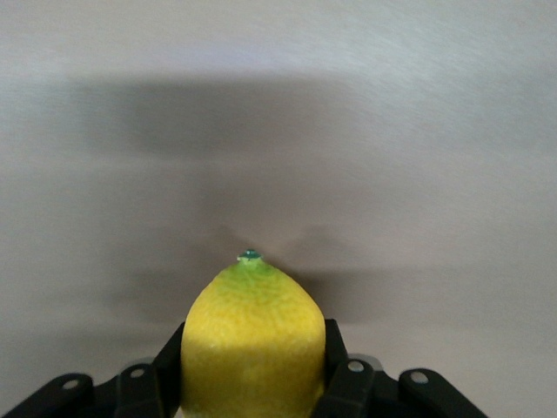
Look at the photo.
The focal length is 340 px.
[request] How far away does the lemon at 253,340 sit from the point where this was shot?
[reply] 114 millimeters.
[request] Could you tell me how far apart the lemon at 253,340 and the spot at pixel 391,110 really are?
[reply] 109 millimeters.
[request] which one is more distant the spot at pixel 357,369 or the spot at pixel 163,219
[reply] The spot at pixel 163,219.
